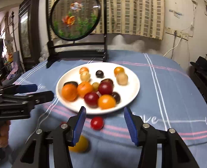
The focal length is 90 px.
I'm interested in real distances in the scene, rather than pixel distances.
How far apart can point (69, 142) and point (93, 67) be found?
0.334m

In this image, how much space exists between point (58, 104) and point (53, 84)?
0.119 m

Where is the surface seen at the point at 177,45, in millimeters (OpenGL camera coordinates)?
(874, 457, -749)

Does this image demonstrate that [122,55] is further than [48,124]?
Yes

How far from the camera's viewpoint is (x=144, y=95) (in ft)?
0.820

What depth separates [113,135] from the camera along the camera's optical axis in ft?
0.547

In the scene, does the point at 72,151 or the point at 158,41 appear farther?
the point at 158,41

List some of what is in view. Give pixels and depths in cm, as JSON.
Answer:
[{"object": "white plate", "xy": [134, 92], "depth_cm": 23.4}, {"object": "red fruit", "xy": [97, 123], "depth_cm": 17.4}]

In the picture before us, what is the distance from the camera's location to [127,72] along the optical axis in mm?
323

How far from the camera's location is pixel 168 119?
0.172m

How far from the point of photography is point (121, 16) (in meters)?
0.754

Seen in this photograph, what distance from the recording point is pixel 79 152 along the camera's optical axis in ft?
0.448

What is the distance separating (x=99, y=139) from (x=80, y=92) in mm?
128

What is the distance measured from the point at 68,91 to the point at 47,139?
16.7cm

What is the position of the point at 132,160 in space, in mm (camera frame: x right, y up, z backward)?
(52, -140, -117)

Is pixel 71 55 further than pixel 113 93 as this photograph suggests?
Yes

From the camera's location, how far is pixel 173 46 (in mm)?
774

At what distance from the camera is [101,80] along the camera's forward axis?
323 millimetres
